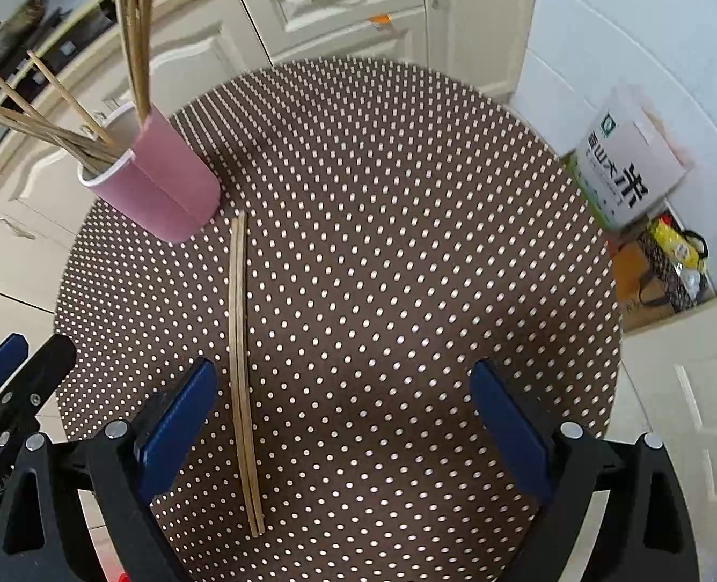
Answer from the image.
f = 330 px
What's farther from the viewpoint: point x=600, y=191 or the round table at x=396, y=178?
point x=600, y=191

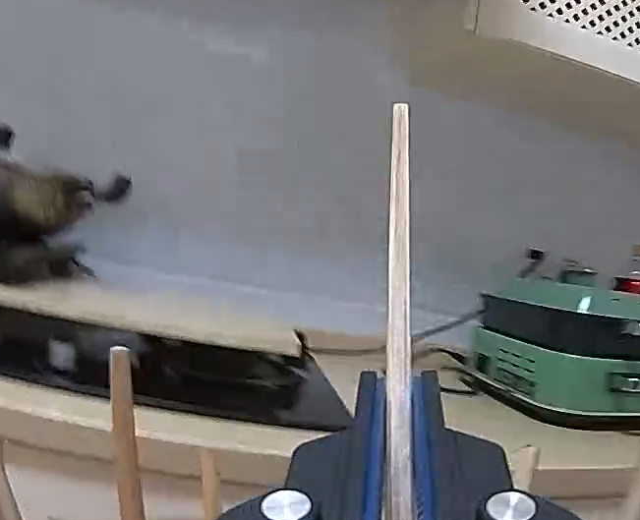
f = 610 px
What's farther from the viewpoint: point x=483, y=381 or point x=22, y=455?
point x=483, y=381

